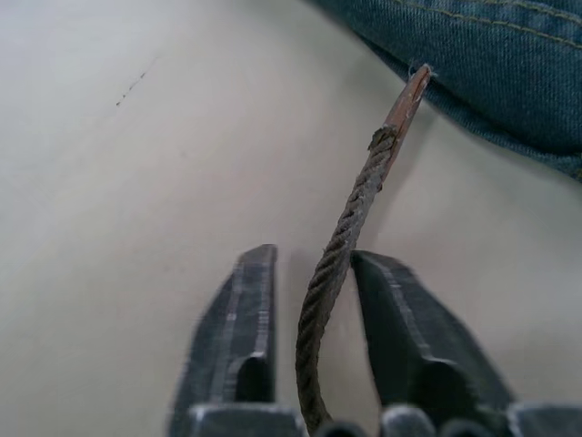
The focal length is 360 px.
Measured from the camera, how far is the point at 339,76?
5.62 inches

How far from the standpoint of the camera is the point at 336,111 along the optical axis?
138mm

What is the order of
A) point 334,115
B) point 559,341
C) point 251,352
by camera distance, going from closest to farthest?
point 251,352 < point 559,341 < point 334,115

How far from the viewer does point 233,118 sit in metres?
0.138

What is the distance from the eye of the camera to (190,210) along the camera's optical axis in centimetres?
12.7

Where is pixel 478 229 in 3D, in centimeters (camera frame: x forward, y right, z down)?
(12.2, 6.4, 0.5)

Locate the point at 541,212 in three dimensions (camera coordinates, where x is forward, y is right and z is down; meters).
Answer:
(0.123, 0.087, -0.001)

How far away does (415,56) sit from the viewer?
0.445 ft

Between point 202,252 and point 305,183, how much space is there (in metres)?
0.043

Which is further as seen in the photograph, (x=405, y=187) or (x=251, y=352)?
(x=405, y=187)

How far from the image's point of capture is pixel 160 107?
14.1 cm

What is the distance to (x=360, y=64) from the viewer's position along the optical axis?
0.473ft

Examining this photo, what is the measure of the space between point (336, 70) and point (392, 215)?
6.4 centimetres

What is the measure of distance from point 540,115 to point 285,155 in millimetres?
90

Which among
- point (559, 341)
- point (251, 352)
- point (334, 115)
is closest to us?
point (251, 352)

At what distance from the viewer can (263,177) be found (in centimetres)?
13.0

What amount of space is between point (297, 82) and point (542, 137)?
3.63 inches

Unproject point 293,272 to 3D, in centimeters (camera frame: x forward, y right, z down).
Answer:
(11.8, 0.1, 1.9)

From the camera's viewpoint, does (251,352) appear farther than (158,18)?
No

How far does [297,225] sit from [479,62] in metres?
0.086

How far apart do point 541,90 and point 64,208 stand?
0.565ft

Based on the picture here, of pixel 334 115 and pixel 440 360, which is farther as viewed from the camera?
pixel 334 115

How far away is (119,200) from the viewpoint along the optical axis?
0.424 ft
